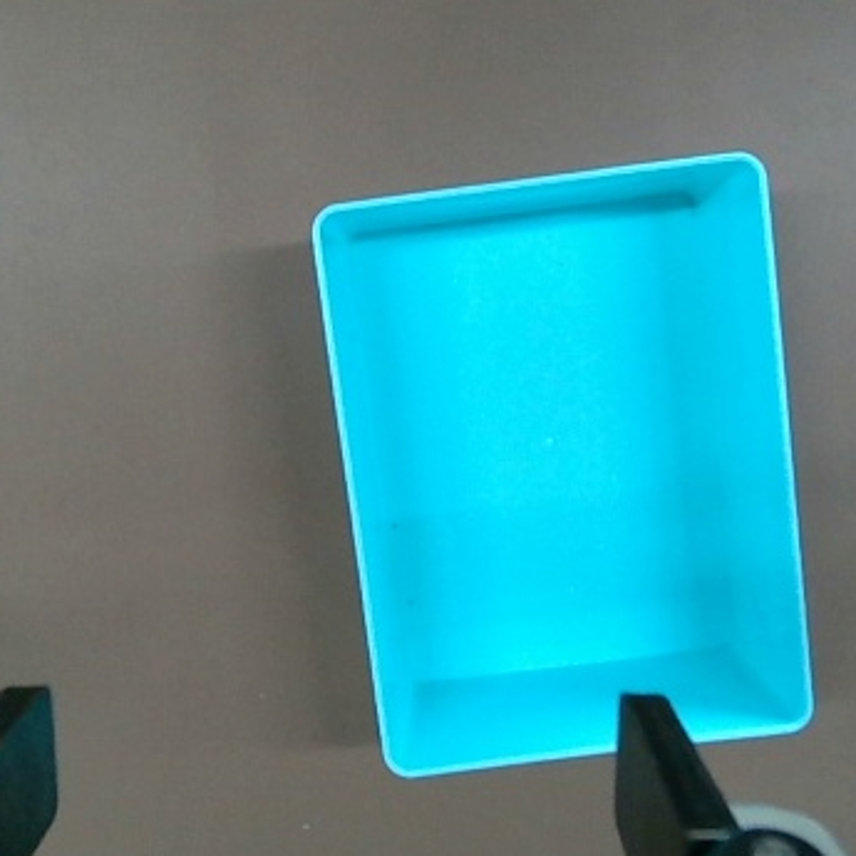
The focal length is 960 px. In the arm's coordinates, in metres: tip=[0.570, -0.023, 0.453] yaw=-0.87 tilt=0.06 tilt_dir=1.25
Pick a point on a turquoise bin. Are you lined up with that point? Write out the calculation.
Turquoise bin: pixel (775, 465)
Going straight down, the gripper lands at: (406, 412)
Error right in the image ≈ 0.202 m
Error up in the image ≈ -0.020 m
Image right, in the arm's axes = (cos(yaw), sin(yaw)) = (cos(-0.87), sin(-0.87)) = (0.645, -0.764)
Image up, in the arm's axes = (-sin(yaw), cos(yaw)) = (0.764, 0.645)
Move = error right × image right + error up × image up = 0.202 × (0.645, -0.764) + (-0.020) × (0.764, 0.645) = (0.115, -0.167) m
Target = tip + move = (0.570, -0.023) + (0.115, -0.167) = (0.685, -0.190) m
Length of the move = √(0.115² + (-0.167)²) = 0.203 m
Lined up (within 0.02 m)? 0.203 ≥ 0.02, so no
